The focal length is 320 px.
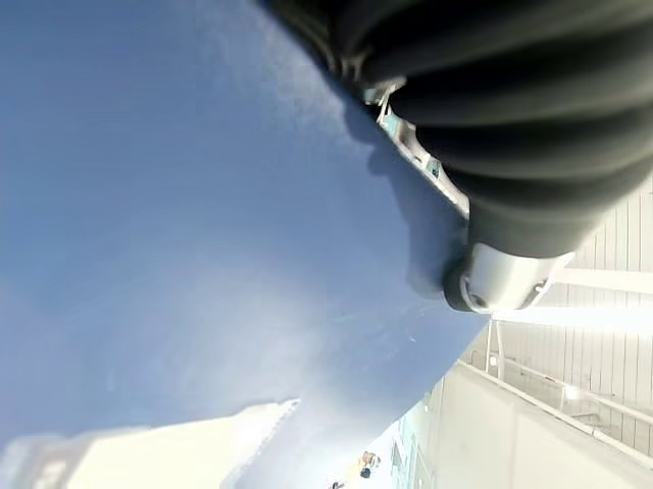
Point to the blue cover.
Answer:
(185, 225)

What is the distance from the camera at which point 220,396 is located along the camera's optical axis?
0.092 meters

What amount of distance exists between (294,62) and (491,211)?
51 mm

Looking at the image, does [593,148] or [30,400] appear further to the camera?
[30,400]

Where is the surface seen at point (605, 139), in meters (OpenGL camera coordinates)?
(0.040, 0.019, -0.048)

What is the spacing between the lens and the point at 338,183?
0.247 ft

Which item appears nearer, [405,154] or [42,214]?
[42,214]

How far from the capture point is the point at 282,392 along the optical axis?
0.337ft

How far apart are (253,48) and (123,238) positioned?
43 mm

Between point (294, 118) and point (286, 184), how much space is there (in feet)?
0.044

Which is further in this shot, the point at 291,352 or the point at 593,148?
the point at 291,352

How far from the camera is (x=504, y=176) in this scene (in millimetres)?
61

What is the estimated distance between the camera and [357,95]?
68 millimetres

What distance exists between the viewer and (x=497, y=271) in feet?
0.276

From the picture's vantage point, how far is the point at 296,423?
115 mm

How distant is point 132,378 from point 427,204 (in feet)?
0.287

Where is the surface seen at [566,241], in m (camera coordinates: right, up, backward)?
(0.050, 0.005, -0.069)

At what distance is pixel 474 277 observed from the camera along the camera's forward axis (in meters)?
0.092
